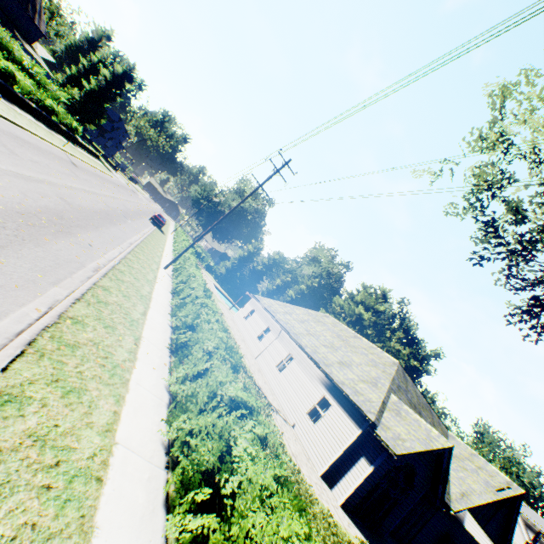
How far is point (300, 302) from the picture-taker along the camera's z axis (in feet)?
201

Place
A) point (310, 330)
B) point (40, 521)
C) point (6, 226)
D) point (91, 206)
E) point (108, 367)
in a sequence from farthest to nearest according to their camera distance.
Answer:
point (310, 330) > point (91, 206) > point (6, 226) > point (108, 367) > point (40, 521)

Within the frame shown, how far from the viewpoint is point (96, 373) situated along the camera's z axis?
5191 mm

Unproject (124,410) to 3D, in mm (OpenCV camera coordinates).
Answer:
(-2753, 2579, 5078)

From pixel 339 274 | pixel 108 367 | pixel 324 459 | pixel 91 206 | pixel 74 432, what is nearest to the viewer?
pixel 74 432

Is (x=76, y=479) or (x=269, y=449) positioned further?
(x=269, y=449)

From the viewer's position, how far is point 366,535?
1148 centimetres

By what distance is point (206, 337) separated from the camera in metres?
7.79

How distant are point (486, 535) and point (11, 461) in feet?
78.4

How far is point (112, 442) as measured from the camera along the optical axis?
430 cm

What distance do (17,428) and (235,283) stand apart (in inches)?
2071

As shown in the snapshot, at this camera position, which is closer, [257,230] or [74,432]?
[74,432]

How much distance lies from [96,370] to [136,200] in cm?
4420

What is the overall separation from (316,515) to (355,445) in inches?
189

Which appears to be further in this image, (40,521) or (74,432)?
(74,432)

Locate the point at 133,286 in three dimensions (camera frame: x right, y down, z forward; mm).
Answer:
(-5429, 581, 10625)

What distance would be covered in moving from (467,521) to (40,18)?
76.0 meters

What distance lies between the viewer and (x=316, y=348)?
19500 mm

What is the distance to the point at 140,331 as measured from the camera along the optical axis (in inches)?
321

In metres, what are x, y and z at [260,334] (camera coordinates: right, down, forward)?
(-1.04, 5.64, 24.56)

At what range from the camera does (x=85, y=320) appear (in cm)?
621

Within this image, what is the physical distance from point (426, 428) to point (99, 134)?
280 feet

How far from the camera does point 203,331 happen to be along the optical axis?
26.9 feet
